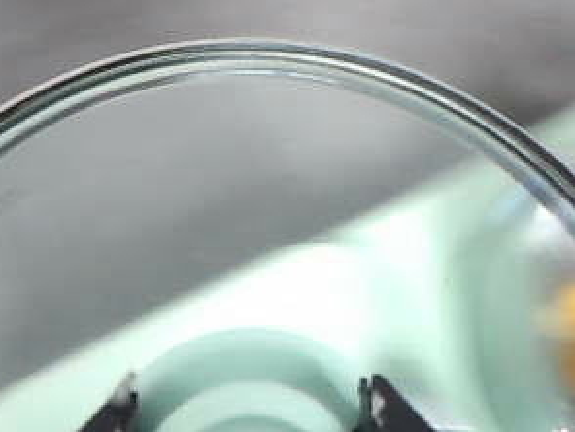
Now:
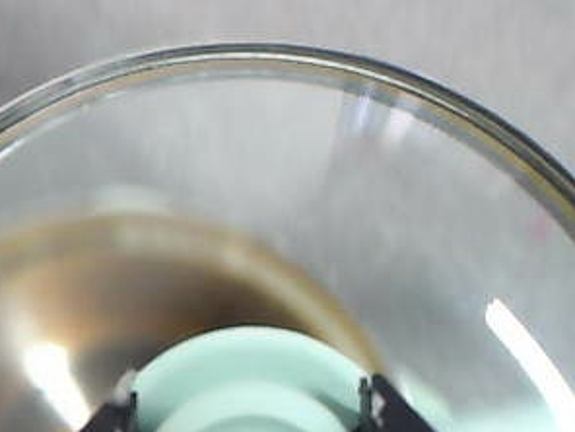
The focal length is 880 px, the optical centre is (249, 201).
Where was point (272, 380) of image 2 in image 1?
moved
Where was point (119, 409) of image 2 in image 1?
on the gripper
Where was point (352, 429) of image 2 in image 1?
on the gripper
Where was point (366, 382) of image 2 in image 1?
on the gripper
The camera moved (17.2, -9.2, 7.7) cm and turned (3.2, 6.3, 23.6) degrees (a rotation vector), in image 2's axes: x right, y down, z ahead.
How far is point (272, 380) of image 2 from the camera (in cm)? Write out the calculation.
In image 1: it moved, so can't triangulate
Depth by eye ≈ 11.3 cm
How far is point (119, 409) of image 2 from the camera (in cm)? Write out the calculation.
In image 1: it moves with the camera, so can't triangulate
Depth by eye ≈ 10.9 cm
